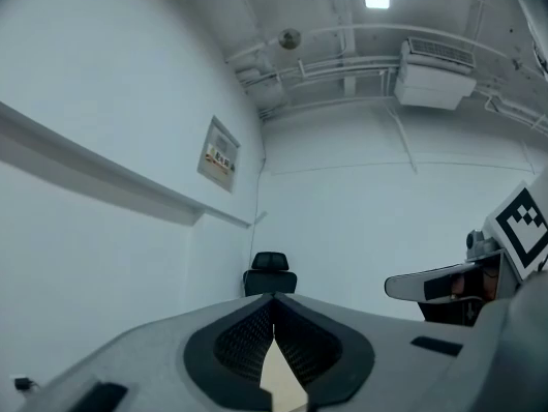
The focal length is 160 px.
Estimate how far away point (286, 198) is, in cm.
174.3
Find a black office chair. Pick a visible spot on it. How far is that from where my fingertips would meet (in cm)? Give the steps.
Where the fingertips would meet: at (277, 288), depth ≈ 11.0 cm
Black office chair: at (270, 272), depth ≈ 149.7 cm
Forward = object depth - fingertip depth = 149.7 - 11.0 = 138.7 cm
Right of the fingertips ≈ 2.9 cm
Down from the fingertips ≈ 50.6 cm
Distance = sqrt(forward^2 + right^2 + down^2) = sqrt(138.7^2 + 2.9^2 + 50.6^2) = 147.7 cm
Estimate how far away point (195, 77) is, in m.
0.94
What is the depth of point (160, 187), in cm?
79.9
